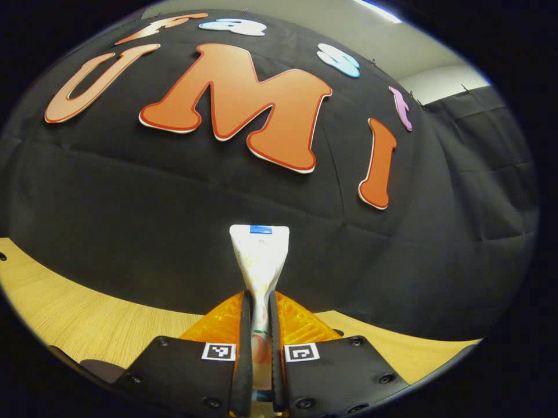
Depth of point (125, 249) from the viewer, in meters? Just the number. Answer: 0.256
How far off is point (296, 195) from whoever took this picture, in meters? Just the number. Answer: 0.401
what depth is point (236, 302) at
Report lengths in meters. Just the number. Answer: 0.110
